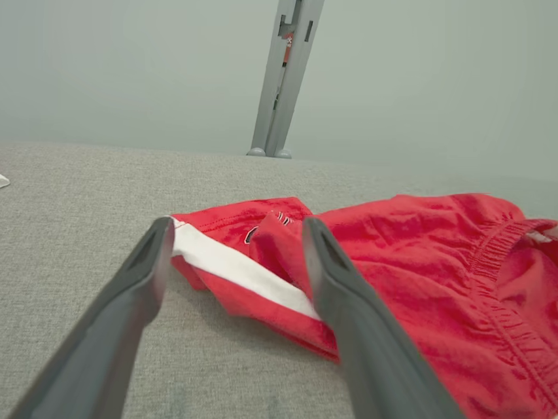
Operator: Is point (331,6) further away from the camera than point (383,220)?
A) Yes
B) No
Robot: A)
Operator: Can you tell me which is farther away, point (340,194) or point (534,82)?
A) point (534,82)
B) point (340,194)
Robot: A)
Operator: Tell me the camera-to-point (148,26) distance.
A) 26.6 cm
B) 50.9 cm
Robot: B)
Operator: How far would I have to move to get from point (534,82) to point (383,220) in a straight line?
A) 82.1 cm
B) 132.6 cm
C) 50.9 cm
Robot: A)
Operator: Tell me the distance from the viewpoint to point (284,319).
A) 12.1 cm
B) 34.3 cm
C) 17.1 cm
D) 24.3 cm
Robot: C)
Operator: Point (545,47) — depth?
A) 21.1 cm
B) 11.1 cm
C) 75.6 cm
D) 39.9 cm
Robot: C)
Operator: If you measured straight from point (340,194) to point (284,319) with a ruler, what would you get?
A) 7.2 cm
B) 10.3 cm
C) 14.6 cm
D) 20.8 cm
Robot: D)
